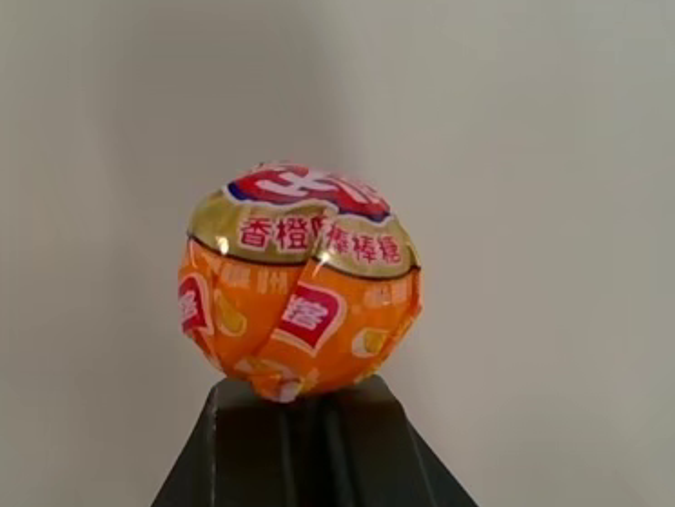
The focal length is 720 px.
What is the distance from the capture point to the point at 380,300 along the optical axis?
0.076 m

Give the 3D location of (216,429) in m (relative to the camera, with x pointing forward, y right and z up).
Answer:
(0.073, -0.013, -0.018)

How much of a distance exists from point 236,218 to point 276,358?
0.017 m

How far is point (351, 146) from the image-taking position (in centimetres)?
16.4

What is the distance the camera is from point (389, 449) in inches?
2.81

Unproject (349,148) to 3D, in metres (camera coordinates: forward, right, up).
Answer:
(0.164, 0.002, 0.023)

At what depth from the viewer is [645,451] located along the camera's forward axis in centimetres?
13.2

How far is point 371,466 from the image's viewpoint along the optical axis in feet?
0.227

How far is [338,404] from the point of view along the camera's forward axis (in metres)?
0.078

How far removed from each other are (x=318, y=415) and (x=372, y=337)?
11 millimetres

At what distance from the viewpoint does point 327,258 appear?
0.075 metres

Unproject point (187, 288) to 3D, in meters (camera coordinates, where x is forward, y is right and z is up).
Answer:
(0.080, -0.017, -0.004)

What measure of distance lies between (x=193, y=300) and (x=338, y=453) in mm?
23

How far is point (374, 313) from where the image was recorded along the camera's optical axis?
0.076 metres

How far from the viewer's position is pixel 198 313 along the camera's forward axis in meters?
0.078
